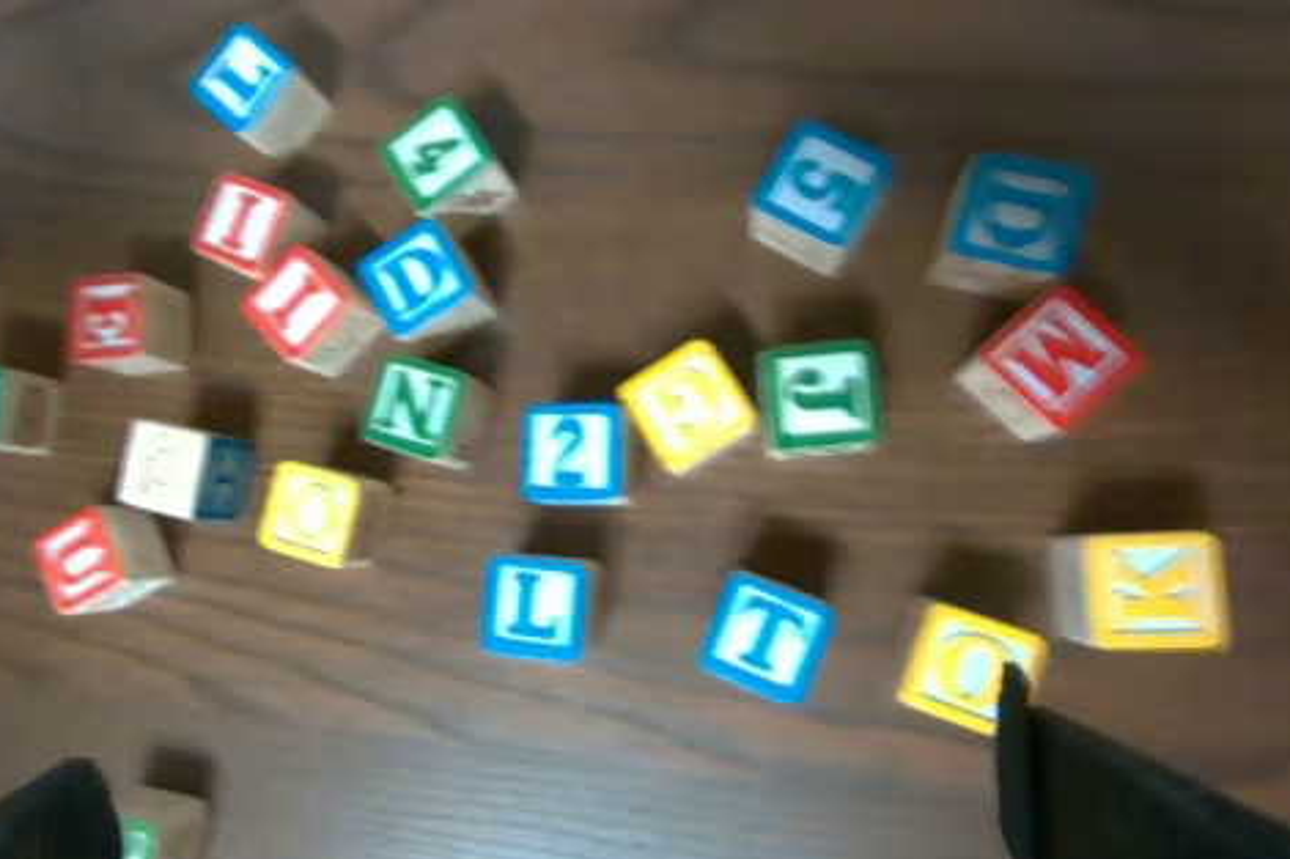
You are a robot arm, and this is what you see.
Prompt: Treating the picture as a map oriented with south at the top, which is further south: the yellow block near (684, 399) or the blue-lettered cube near (769, 635)?
Response: the yellow block

Prompt: If the photo were rotated 90 degrees clockwise, which would be further right: the yellow block near (684, 399) or the blue-lettered cube near (769, 635)?
Response: the yellow block

